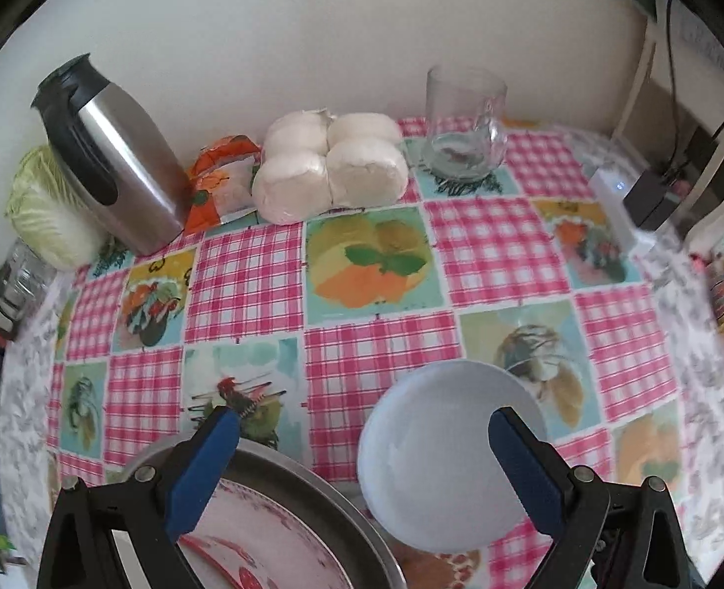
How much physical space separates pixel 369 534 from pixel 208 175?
0.374 metres

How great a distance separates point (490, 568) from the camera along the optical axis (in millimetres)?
141

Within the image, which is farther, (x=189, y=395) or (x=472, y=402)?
(x=189, y=395)

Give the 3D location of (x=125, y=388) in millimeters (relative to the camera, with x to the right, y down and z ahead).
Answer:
(-252, 92, 239)

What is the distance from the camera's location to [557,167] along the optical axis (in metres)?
0.319

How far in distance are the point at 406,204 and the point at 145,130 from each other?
304 mm

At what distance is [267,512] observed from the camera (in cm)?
14.8

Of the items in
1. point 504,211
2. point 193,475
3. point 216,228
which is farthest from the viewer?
point 216,228

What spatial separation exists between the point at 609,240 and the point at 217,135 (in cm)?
55.0

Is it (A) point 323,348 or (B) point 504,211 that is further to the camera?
(B) point 504,211

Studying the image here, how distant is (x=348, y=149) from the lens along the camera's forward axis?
24.9cm

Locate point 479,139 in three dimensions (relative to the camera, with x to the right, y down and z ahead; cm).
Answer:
(11.3, -15.3, 25.3)

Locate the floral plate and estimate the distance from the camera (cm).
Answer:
(283, 568), 13.4 cm

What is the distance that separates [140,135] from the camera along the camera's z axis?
0.756 ft

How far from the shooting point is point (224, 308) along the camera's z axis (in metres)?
0.265

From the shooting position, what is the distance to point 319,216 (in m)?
0.305

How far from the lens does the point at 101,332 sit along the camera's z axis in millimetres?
274

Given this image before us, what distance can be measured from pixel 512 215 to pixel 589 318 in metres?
0.130
